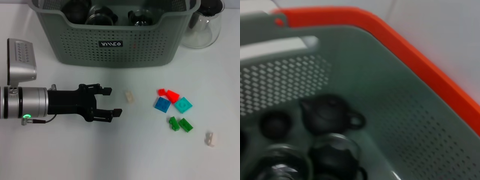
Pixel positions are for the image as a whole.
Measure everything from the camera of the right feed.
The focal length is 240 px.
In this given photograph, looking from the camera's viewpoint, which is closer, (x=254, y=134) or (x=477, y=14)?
(x=477, y=14)

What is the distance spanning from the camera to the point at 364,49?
0.358m

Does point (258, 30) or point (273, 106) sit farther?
point (273, 106)

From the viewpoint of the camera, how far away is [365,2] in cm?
37.8

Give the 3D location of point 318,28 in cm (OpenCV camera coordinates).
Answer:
(-5.5, -8.1, 32.7)

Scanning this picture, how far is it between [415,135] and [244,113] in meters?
0.246

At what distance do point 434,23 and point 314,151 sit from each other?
0.710 feet

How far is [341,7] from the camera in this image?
0.333 metres

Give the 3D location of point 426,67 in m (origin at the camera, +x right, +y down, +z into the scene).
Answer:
(0.079, -0.027, 0.290)

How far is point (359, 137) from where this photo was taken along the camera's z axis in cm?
42.1

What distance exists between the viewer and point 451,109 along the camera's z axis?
278 mm

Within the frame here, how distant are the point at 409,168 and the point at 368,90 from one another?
13.3cm

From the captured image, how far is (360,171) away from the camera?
369 millimetres

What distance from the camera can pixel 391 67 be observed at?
0.333 metres

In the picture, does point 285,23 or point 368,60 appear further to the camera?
point 368,60

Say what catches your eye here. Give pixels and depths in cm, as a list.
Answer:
- dark teapot [327, 114]: 37.6 cm

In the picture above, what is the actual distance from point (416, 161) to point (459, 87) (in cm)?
13.1

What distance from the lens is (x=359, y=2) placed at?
389 millimetres
